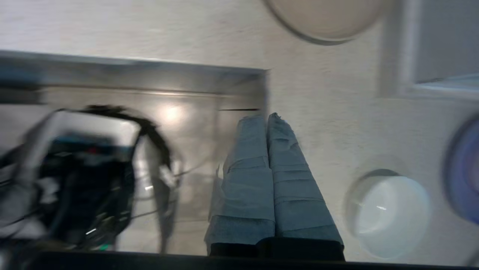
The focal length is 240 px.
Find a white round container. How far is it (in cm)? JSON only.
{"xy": [389, 216], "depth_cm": 37.9}
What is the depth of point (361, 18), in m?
0.33
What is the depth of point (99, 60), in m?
0.29
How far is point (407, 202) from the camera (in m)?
0.37
